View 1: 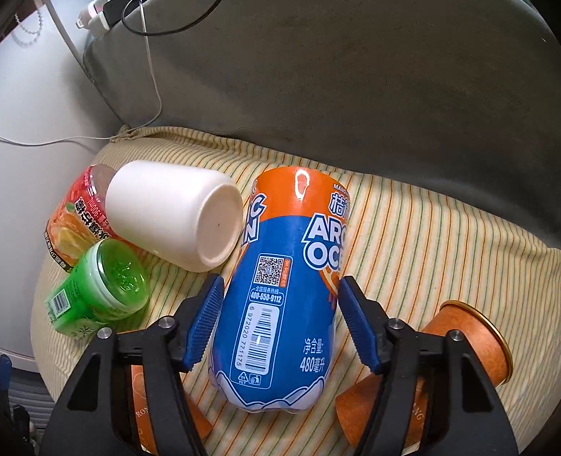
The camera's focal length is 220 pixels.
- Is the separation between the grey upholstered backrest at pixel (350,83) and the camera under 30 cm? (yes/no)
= Yes
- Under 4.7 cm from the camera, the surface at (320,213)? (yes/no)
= No
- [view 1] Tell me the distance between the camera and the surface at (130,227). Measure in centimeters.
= 11.4
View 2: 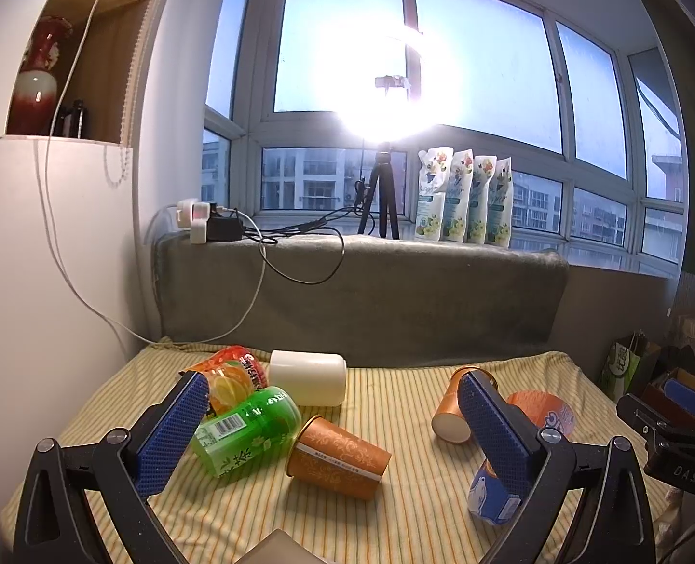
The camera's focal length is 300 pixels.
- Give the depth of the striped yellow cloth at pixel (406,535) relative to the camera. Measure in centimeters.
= 18.5
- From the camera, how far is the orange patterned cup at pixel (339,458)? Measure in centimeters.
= 22.4
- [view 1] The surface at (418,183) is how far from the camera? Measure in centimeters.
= 17.4
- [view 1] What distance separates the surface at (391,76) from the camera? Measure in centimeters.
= 12.2
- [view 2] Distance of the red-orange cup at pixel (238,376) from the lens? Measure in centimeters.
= 31.1
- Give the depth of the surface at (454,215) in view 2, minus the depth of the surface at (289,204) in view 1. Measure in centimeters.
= 55.1
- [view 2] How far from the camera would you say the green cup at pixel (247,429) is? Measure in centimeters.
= 25.2
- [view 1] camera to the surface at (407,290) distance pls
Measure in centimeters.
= 12.6
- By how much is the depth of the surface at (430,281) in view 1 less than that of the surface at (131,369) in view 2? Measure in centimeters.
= 25.6
